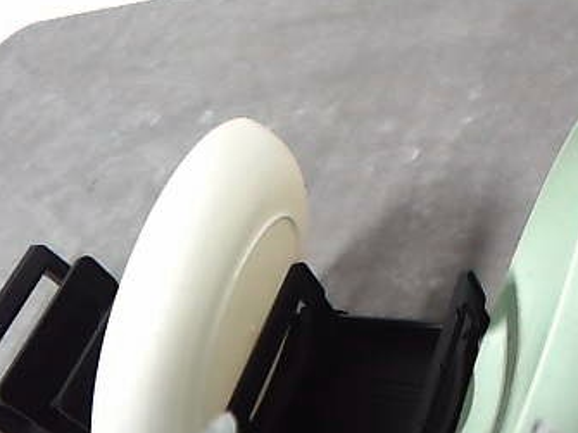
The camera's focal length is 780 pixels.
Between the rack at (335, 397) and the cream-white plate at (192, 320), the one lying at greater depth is the rack.
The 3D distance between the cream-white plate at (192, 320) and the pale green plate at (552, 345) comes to 0.155 m.
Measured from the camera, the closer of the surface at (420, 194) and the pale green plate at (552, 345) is the pale green plate at (552, 345).
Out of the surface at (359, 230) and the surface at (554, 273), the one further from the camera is the surface at (359, 230).
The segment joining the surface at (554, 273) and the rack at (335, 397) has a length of 0.154 m.
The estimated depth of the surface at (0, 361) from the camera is 0.608 m.
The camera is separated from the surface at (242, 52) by 0.754 m.
